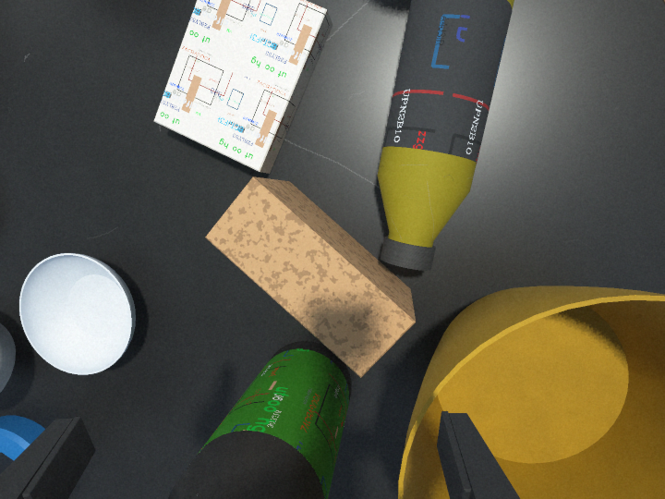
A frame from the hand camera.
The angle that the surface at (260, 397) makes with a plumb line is 0°.
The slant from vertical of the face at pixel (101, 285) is 90°.
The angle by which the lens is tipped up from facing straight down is 11°.
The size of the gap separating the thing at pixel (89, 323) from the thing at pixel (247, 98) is 9.9cm.
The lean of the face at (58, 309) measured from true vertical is 52°.
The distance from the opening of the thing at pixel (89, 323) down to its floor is 2.2cm.
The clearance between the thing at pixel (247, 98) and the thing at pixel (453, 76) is 4.6cm.
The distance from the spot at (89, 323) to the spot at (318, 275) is 20.5cm.
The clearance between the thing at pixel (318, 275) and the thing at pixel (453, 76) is 0.5cm.
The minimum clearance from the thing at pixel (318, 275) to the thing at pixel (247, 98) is 1.4cm.
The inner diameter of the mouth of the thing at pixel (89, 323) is 8.3cm.
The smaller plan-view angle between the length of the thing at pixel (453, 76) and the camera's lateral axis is 80°.
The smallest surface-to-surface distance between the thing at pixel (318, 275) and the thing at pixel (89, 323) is 9.0cm.
